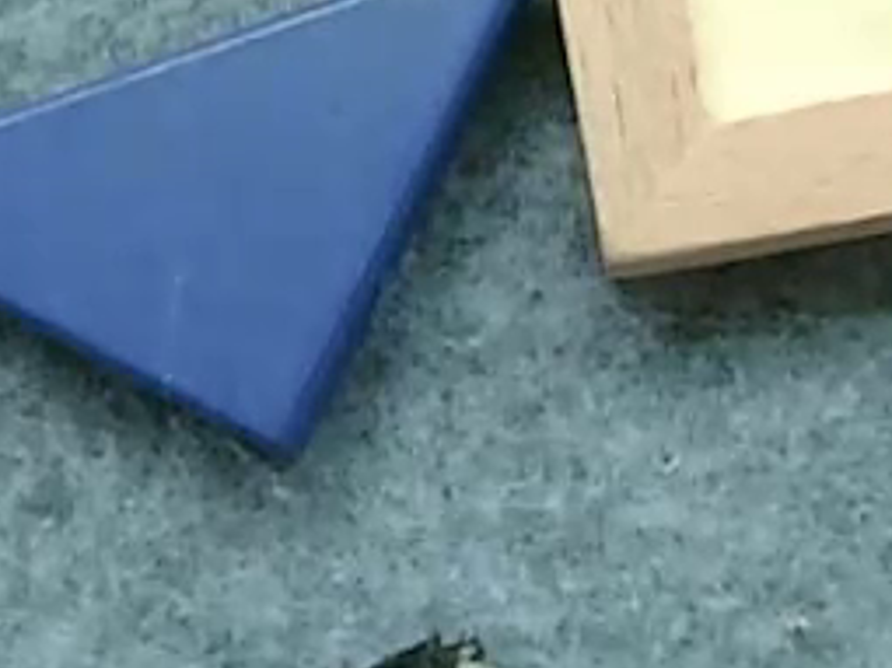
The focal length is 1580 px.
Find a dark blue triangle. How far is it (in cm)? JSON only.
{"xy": [197, 215], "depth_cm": 12.8}
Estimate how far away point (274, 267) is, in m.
0.13
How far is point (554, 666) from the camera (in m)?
0.13
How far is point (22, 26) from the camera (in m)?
0.14
